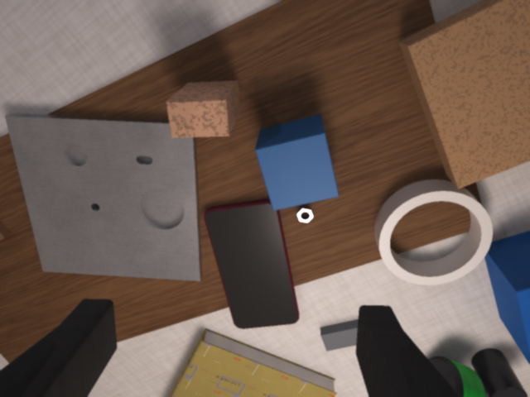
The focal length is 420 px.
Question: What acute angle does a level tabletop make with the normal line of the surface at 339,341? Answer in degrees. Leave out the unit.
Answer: 90

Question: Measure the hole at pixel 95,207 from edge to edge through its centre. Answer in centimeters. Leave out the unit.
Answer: 0.8

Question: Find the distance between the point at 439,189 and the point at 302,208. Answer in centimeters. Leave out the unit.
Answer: 11.4

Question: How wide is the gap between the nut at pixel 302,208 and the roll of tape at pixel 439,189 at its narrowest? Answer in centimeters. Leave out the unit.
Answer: 5.7

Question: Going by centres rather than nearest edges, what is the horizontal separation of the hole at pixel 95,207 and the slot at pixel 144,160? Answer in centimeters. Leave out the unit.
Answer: 6.9

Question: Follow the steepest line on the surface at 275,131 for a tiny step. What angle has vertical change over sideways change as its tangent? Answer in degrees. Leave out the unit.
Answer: 90

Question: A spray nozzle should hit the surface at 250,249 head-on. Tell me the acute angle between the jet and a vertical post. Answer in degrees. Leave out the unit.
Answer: 0

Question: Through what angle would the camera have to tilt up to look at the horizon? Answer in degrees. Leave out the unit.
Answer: 64

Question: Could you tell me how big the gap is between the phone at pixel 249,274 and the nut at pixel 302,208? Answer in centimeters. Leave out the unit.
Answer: 1.6

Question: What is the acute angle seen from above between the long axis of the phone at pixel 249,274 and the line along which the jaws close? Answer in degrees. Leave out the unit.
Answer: 79

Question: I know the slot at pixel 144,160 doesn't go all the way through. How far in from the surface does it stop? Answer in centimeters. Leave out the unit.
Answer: 0.7

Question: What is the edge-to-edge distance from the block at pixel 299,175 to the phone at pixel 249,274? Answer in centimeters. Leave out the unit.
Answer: 1.5

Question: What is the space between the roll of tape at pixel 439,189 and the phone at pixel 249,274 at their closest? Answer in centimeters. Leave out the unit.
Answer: 8.3

